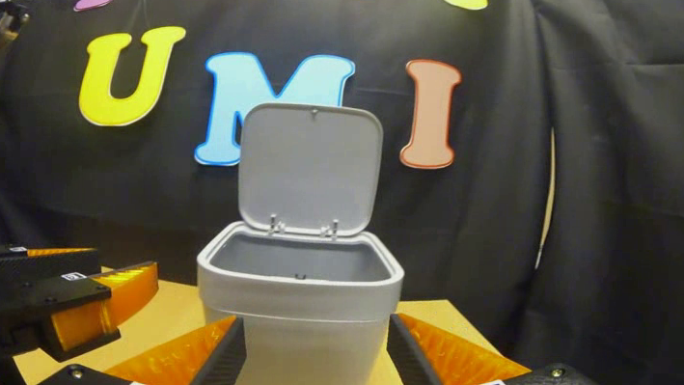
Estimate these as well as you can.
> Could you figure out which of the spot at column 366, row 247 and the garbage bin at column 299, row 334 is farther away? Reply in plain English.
Between the spot at column 366, row 247 and the garbage bin at column 299, row 334, the greater distance from the camera belongs to the spot at column 366, row 247.
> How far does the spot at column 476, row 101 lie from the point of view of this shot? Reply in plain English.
The distance from the camera to the spot at column 476, row 101 is 743 millimetres.
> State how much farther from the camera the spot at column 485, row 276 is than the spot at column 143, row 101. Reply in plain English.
The depth gap between the spot at column 143, row 101 and the farther spot at column 485, row 276 is 195 millimetres.
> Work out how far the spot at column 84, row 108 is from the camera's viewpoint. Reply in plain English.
The camera sees the spot at column 84, row 108 at a depth of 566 millimetres.
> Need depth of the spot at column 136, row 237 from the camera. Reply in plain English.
The camera's distance to the spot at column 136, row 237 comes out to 651 millimetres.
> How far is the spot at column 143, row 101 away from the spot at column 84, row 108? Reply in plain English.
Measured point to point, the spot at column 143, row 101 and the spot at column 84, row 108 are 194 millimetres apart.
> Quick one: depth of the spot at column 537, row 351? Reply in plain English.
The z-distance from the camera to the spot at column 537, row 351 is 608 millimetres.
